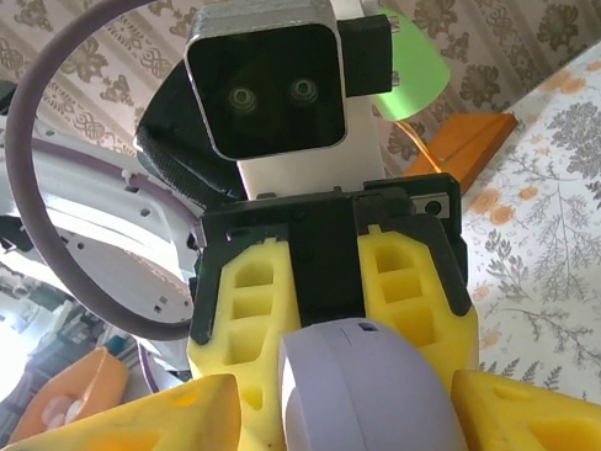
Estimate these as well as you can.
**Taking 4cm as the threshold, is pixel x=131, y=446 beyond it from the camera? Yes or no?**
Yes.

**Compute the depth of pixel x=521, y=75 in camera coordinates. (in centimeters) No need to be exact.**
73

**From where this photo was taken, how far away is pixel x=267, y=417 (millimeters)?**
104

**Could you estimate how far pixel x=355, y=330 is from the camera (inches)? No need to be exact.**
4

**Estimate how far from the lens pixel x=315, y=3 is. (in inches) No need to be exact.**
5

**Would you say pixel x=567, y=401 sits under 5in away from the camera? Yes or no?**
Yes.

